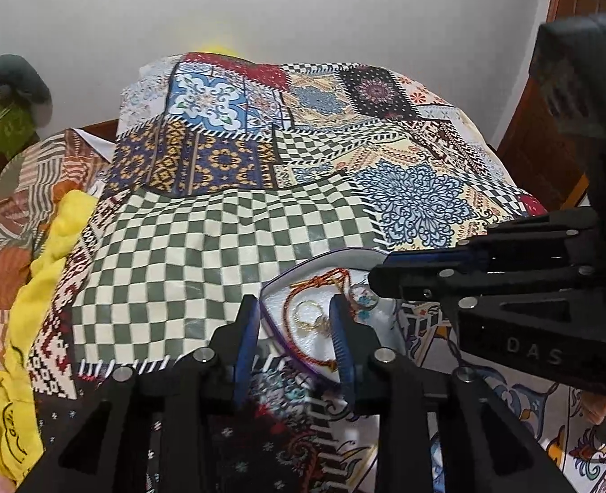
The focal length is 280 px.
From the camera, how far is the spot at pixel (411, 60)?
116.3 centimeters
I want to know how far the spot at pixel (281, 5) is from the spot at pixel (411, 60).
76.1 centimeters
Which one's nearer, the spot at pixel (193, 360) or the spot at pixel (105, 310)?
the spot at pixel (193, 360)
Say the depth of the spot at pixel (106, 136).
57.2 centimeters
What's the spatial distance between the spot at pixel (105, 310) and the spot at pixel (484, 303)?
22.3 centimeters
